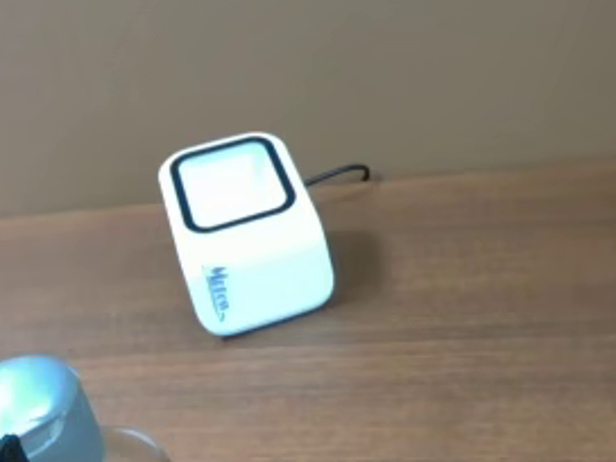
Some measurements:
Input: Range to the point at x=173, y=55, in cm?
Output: ~61.7 cm
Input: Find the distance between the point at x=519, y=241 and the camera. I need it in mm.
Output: ~495 mm
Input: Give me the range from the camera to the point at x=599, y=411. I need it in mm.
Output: ~342 mm
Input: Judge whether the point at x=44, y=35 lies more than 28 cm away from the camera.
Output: yep
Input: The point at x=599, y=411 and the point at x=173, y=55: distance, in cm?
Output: ~43.7 cm
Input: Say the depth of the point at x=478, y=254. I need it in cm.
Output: ~49.2 cm
